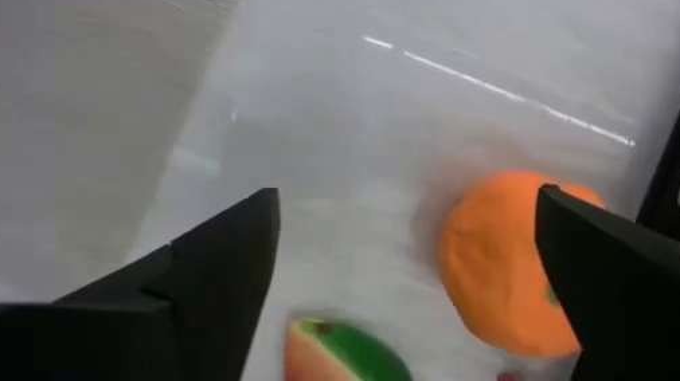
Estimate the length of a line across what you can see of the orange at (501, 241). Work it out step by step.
Real size ~ 6.7 cm
Endpoints: (493, 177), (515, 353)
Size in pixels = sqrt((515 - 493)**2 + (353 - 177)**2) = 177 px
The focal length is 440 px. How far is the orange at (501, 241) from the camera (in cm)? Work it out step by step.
Depth = focal length * real size / size in pixels = 440 * 6.7 / 177 = 16.7 cm
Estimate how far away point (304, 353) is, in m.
0.184
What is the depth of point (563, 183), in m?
0.200
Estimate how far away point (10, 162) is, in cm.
19.3
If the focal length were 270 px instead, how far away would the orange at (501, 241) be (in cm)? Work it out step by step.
Depth = focal length * real size / size in pixels = 270 * 6.7 / 177 = 10.2 cm
